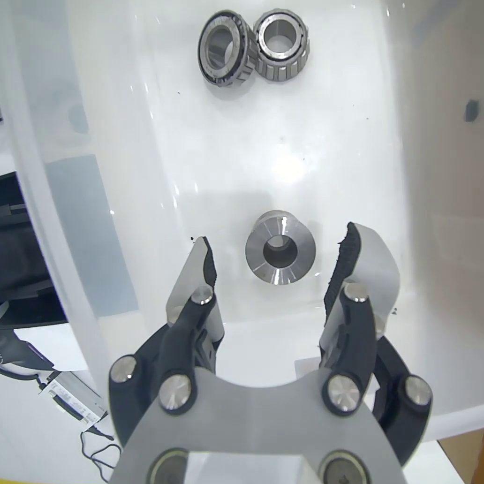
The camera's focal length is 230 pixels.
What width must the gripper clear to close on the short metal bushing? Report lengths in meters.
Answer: around 0.038 metres
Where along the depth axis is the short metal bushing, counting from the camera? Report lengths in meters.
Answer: around 0.122 metres
